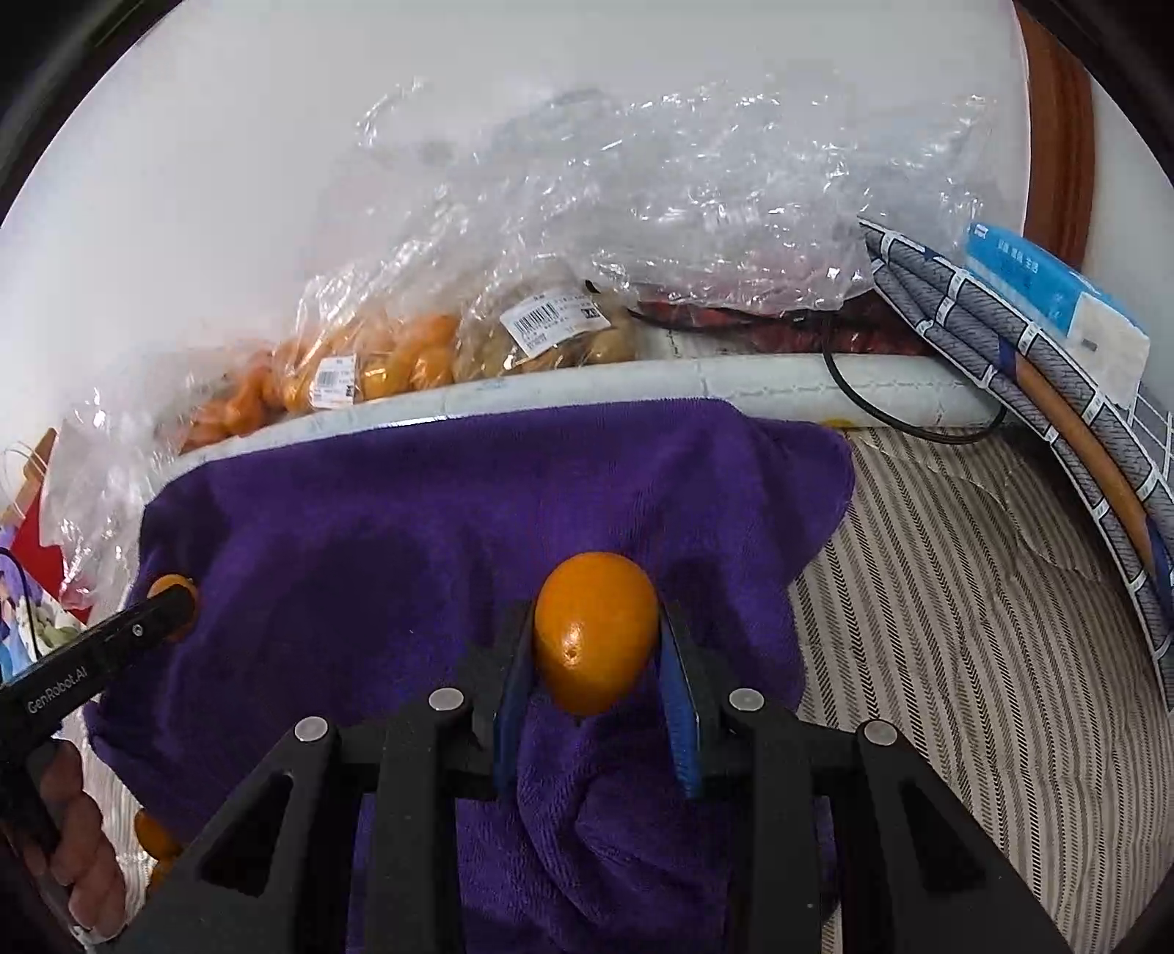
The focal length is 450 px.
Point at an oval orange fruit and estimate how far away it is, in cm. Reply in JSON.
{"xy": [596, 610], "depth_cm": 10.0}
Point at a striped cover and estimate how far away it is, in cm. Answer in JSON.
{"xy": [963, 607], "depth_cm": 13.1}
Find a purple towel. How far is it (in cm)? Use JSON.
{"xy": [348, 564], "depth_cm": 18.9}
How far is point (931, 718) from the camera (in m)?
0.109
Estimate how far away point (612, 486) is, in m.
0.175
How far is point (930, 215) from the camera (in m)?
0.215
